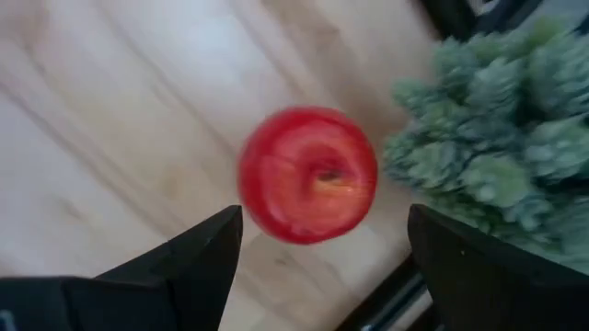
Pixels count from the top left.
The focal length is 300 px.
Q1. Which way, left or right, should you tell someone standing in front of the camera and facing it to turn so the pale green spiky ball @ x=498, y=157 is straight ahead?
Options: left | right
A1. left

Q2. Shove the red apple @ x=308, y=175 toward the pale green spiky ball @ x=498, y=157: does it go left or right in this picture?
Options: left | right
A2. right

